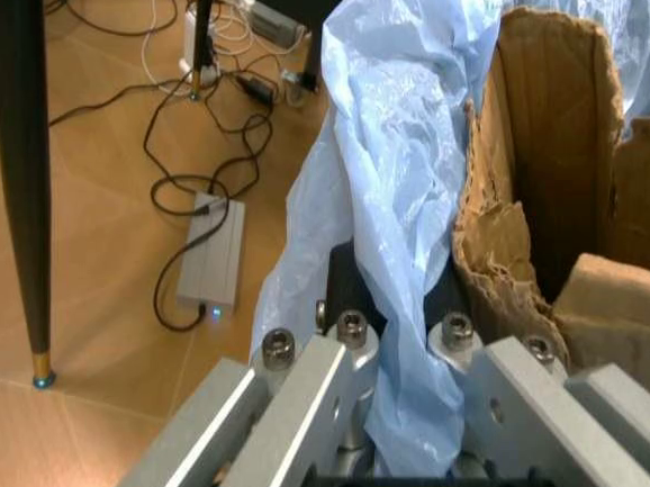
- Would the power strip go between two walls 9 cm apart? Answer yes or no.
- no
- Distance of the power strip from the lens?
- about 92.1 cm
